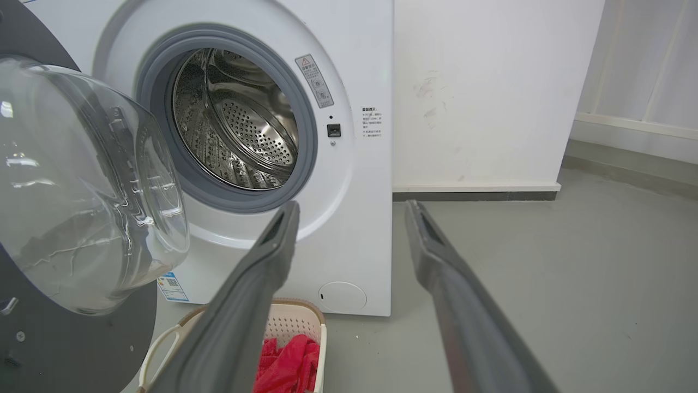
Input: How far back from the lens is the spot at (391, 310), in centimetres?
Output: 69.8 cm
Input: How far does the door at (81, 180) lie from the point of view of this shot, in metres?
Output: 0.248 m
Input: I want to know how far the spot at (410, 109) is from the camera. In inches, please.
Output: 38.5 in
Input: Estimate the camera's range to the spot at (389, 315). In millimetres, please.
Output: 651 mm
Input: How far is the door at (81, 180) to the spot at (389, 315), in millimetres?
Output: 617 mm
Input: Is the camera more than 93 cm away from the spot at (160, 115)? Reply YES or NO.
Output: NO
